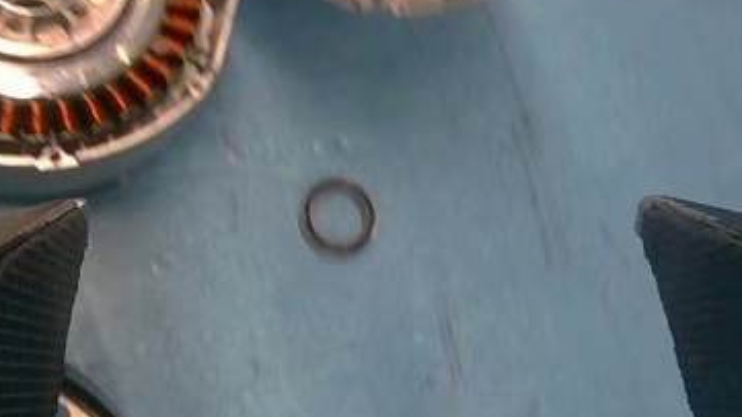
[request] Along the viewing direction, how far away is the small washer near column 334, row 185?
Options: 10 centimeters | 22 centimeters
[reply] 22 centimeters
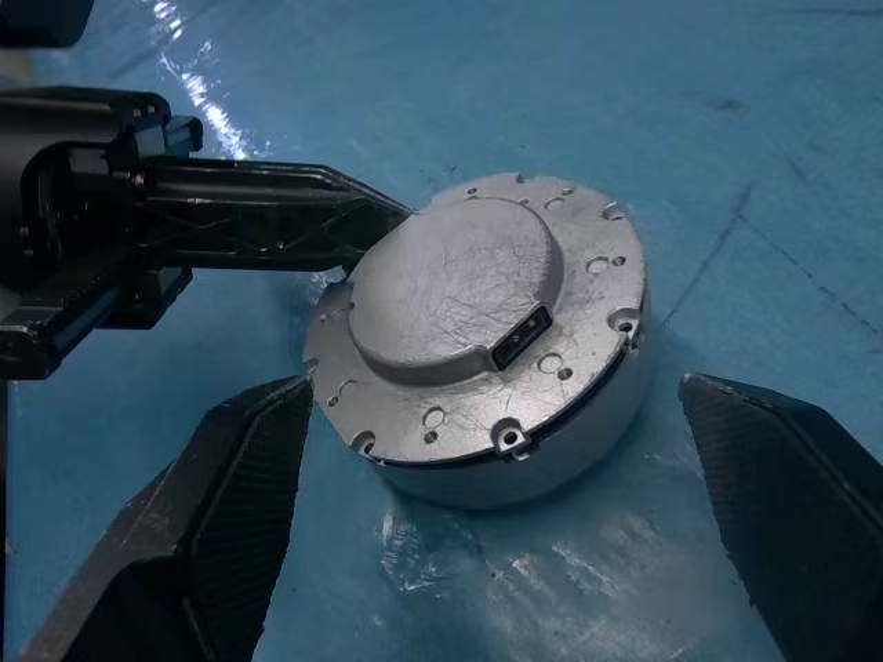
[request] Along the viewing direction, how far away is the scratched round grey metal lid?
Options: 12 centimeters | 7 centimeters | 4 centimeters
[reply] 12 centimeters
